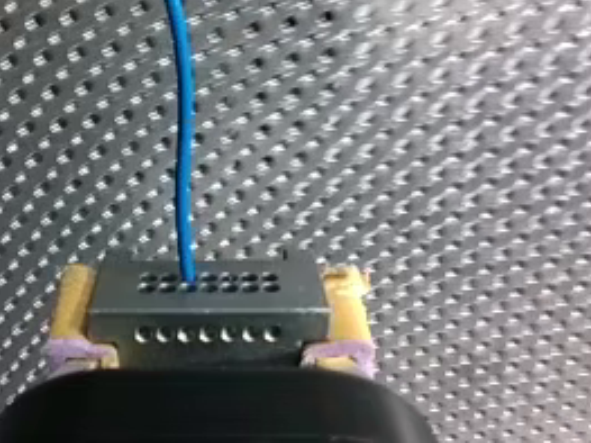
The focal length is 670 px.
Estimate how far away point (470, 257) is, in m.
0.430
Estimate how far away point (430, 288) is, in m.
0.440
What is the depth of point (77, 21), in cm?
37.7
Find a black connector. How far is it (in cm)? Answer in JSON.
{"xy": [207, 306], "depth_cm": 11.3}
